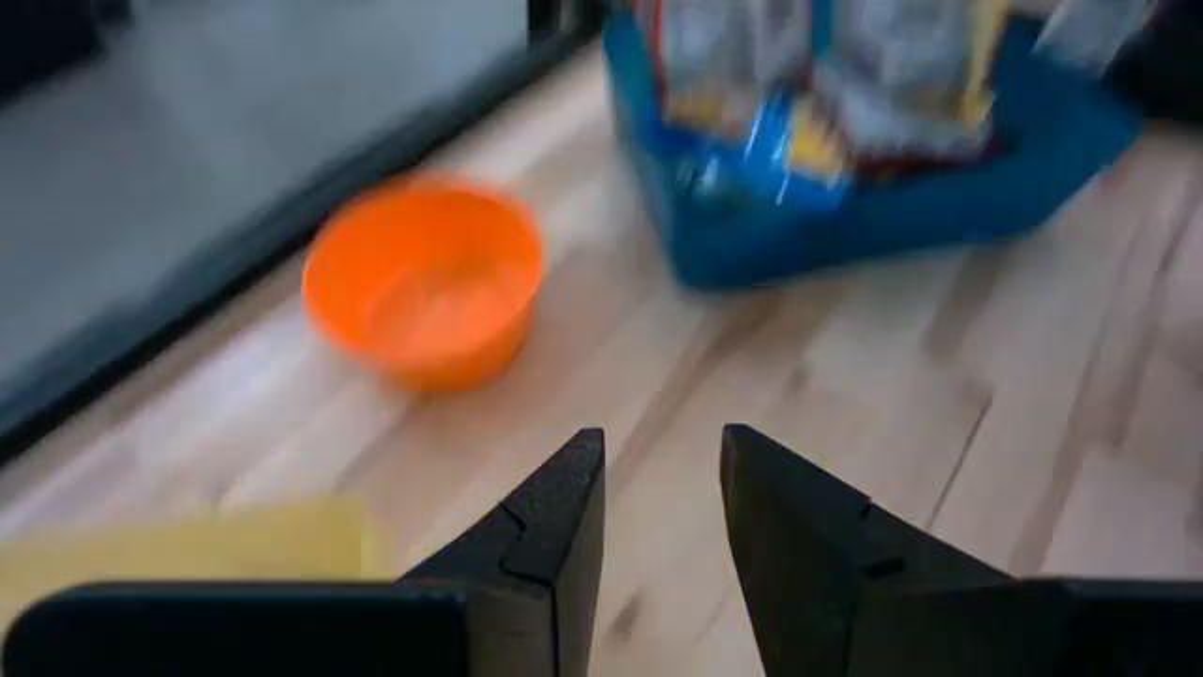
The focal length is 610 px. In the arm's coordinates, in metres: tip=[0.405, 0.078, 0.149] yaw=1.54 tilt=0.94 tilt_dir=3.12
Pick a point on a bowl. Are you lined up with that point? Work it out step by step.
Bowl: at (423, 283)
Spot straight below the gripper: (640, 620)
Error right in the image ≈ -0.116 m
Error up in the image ≈ 0.174 m
Image right, in the arm's axes = (cos(yaw), sin(yaw)) = (cos(1.54), sin(1.54)) = (0.031, 1.000)
Image up, in the arm's axes = (-sin(yaw), cos(yaw)) = (-1.000, 0.031)
Move = error right × image right + error up × image up = -0.116 × (0.031, 1.000) + 0.174 × (-1.000, 0.031) = (-0.178, -0.111) m
Goal = tip + move = (0.405, 0.078) + (-0.178, -0.111) = (0.227, -0.033) m
Length of the move = √((-0.178)² + (-0.111)²) = 0.210 m
Lined up (within 0.02 m)? 0.210 ≥ 0.02, so no
